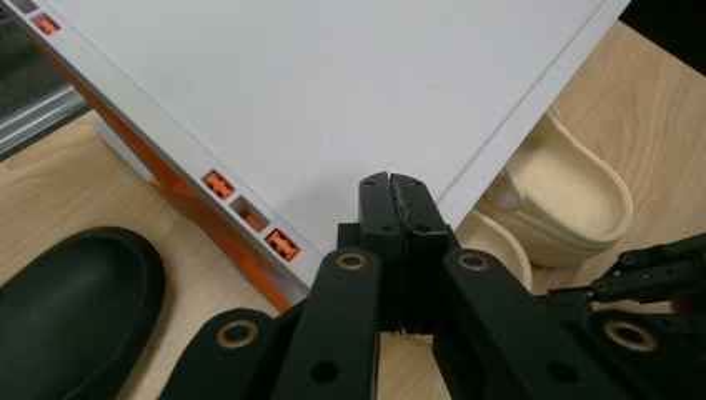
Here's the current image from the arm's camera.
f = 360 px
Along the camera's viewing axis, point (335, 59) is thirteen centimetres out.
The z-distance from the camera to point (64, 152) is twenty-eight centimetres.
Point (372, 217) and point (152, 287) differ in depth, and the closer of them is point (372, 217).
